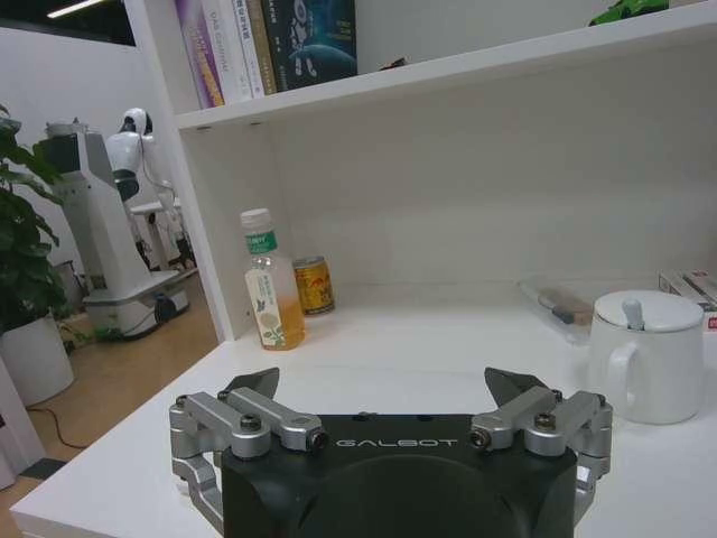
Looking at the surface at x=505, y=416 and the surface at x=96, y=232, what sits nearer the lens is the surface at x=505, y=416.
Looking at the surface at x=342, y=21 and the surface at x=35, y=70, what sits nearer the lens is the surface at x=342, y=21.
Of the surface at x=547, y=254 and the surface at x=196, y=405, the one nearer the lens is the surface at x=196, y=405.
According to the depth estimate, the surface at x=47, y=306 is 219 cm from the camera.
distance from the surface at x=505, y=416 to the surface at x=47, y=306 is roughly 261 cm
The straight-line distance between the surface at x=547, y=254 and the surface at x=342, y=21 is 49 cm.
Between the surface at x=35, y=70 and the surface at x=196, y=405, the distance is 486 cm.
